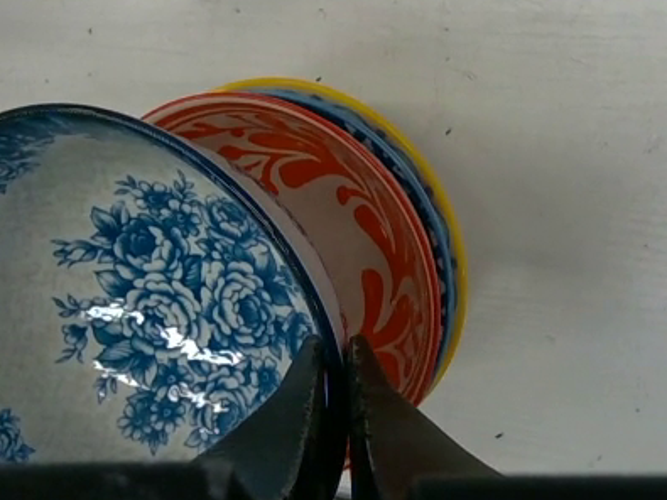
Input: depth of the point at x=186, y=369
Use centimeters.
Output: Approximately 18.5 cm
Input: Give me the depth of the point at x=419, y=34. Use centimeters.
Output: Approximately 23.3 cm
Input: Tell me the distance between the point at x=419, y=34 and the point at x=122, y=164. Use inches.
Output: Approximately 4.7 in
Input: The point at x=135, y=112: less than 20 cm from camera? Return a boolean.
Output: False
